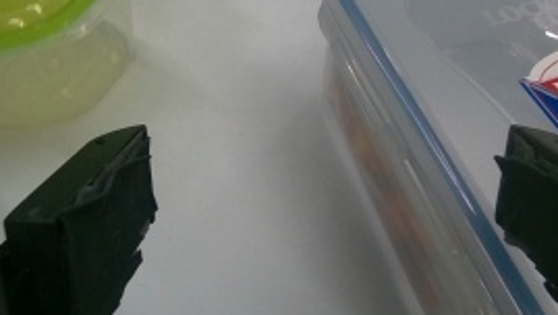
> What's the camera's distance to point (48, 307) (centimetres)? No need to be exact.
7 centimetres
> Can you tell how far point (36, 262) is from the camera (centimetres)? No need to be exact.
7 centimetres
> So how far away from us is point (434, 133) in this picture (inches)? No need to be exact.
5 inches
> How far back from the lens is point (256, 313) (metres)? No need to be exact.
0.16 metres
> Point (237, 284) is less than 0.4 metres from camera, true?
yes
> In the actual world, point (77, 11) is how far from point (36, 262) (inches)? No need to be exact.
4 inches
